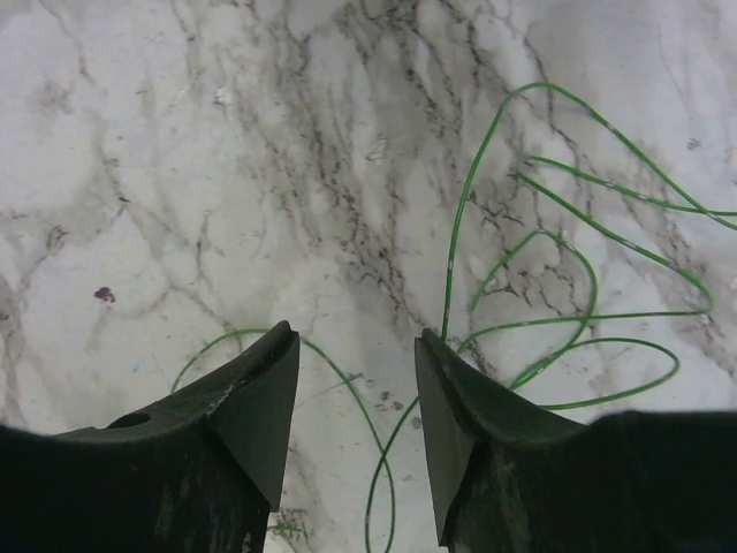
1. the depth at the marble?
0.193m
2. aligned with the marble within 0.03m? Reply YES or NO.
NO
